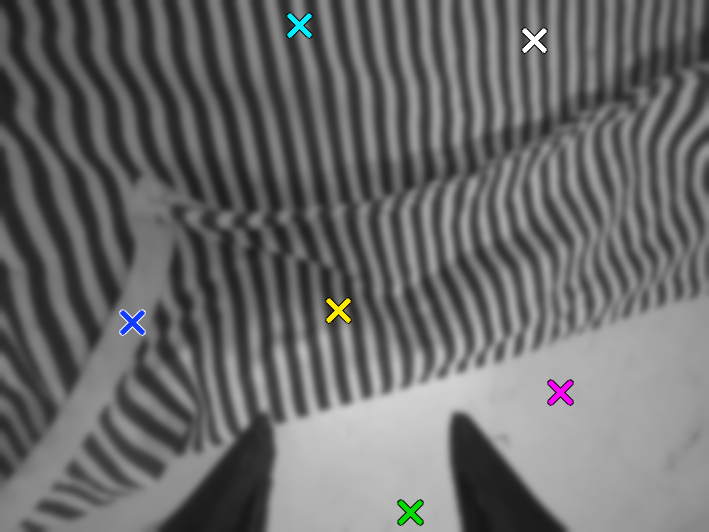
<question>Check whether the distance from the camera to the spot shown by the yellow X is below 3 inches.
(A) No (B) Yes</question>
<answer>A</answer>
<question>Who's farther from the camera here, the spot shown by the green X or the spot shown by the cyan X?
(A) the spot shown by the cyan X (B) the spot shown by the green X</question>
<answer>B</answer>
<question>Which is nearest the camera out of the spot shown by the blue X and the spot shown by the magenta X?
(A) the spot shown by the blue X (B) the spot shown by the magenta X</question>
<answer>A</answer>
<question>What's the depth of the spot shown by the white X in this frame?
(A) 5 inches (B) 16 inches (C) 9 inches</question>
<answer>A</answer>
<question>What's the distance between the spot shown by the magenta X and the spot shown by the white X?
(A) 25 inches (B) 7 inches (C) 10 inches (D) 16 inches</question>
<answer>B</answer>
